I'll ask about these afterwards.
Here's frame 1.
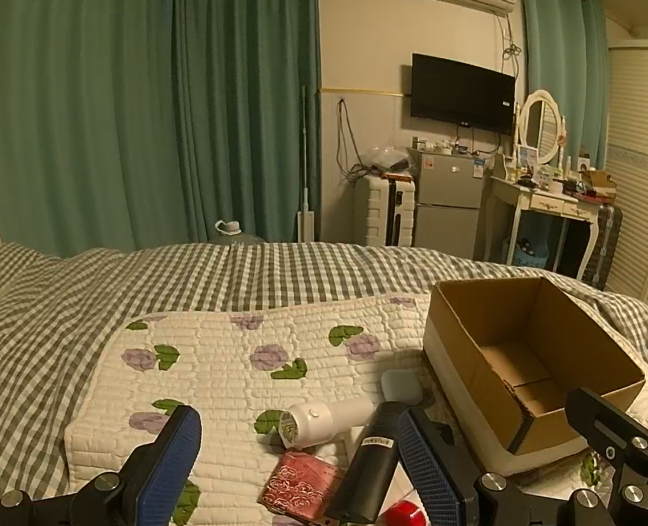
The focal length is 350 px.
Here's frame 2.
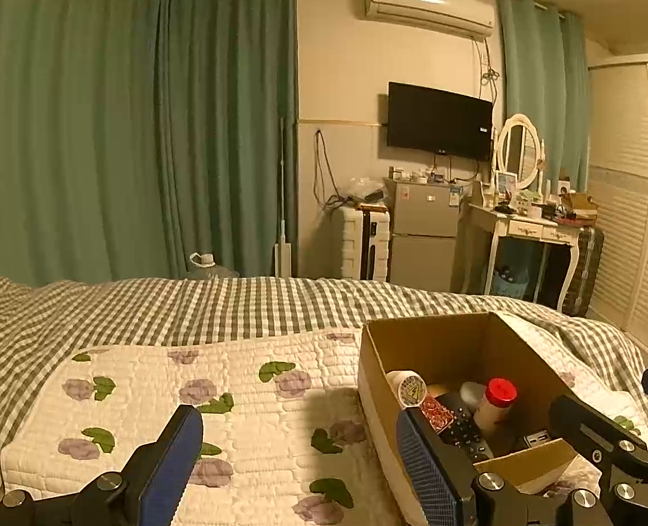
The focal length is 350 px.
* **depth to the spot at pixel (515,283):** 199 cm.
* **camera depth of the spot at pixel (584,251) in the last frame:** 194 cm.
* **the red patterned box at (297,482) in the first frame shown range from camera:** 26 cm.
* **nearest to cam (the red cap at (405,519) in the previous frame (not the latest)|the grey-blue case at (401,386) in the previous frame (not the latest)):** The red cap.
